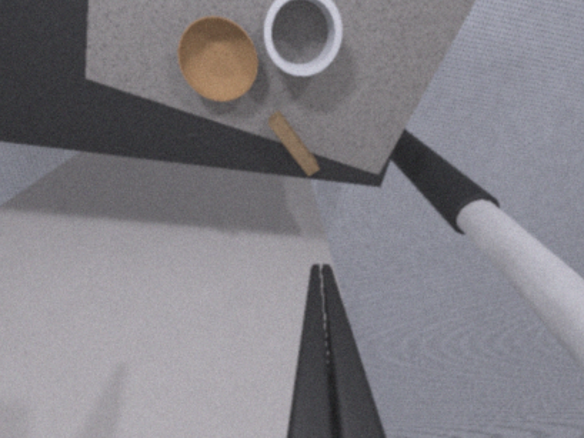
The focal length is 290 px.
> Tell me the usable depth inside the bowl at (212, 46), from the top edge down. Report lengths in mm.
25
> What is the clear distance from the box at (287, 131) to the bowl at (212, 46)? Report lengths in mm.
51
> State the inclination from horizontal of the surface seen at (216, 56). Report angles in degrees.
0
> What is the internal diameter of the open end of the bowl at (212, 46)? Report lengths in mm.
95
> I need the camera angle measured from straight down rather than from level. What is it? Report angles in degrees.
35
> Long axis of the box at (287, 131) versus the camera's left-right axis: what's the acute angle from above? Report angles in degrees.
54
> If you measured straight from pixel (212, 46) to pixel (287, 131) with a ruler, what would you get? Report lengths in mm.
148
